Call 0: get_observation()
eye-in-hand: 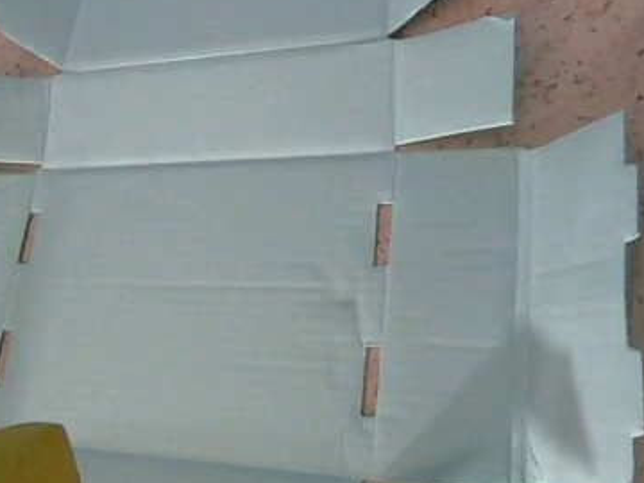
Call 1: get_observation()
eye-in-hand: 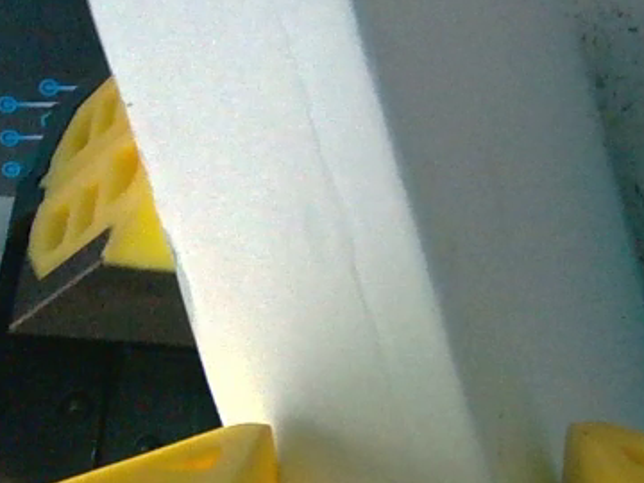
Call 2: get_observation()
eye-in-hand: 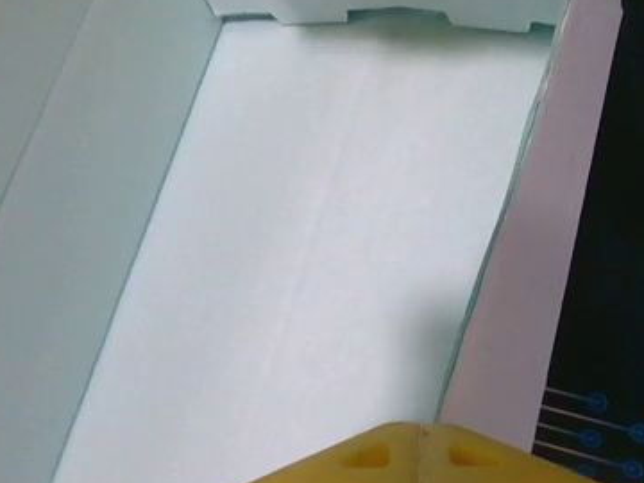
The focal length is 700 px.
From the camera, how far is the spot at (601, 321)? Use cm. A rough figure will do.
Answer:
57
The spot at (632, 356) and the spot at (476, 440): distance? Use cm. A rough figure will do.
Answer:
55
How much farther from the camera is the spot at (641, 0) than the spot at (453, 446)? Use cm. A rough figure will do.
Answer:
41
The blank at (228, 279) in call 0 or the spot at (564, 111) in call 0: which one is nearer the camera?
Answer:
spot at (564, 111) in call 0
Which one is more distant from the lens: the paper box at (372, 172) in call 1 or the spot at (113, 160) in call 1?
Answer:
spot at (113, 160) in call 1
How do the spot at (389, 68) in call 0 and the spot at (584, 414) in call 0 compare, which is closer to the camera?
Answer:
spot at (584, 414) in call 0
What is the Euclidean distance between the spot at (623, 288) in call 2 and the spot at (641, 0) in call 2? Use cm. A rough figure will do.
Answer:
23
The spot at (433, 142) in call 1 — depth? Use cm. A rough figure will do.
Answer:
9
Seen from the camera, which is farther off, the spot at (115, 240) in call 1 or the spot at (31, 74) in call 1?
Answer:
spot at (31, 74) in call 1
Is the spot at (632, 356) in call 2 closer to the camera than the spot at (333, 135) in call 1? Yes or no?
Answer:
No
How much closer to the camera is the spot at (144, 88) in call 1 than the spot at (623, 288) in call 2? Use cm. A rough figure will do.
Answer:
46
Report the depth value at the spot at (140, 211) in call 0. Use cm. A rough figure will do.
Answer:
27
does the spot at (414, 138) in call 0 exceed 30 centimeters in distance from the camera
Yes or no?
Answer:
No
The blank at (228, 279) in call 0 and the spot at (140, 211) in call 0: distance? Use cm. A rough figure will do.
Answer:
5
